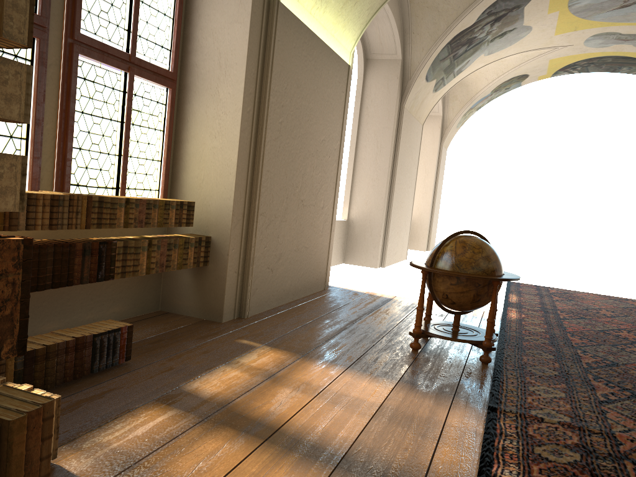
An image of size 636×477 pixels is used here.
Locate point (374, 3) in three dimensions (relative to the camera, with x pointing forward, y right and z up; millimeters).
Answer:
(9332, 953, 4171)

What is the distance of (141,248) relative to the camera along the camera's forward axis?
5471 mm

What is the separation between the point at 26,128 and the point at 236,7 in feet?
9.49

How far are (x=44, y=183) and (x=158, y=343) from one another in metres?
1.87

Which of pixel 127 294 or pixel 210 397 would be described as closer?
pixel 210 397

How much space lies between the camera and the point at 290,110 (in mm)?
7529

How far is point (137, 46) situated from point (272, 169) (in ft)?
7.24

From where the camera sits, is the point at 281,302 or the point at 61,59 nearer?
the point at 61,59

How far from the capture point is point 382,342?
21.6 feet

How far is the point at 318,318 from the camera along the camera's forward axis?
24.6 ft

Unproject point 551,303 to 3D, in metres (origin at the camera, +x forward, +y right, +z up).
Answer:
(11.14, 4.73, -1.09)

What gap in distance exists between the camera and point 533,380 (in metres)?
5.61

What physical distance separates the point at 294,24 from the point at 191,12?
1.38m

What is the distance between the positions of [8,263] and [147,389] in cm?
202

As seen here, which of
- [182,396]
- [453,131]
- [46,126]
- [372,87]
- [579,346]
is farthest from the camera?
[453,131]

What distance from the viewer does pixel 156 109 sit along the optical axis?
251 inches

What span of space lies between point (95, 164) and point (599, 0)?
13.8 m

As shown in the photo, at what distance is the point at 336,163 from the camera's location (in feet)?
31.8

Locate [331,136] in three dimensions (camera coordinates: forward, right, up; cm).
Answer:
(927, 24, 189)

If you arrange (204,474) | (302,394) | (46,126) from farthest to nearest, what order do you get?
(46,126), (302,394), (204,474)

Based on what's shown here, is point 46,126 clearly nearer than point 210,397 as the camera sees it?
No

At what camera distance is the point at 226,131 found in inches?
258

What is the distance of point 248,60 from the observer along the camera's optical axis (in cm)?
645
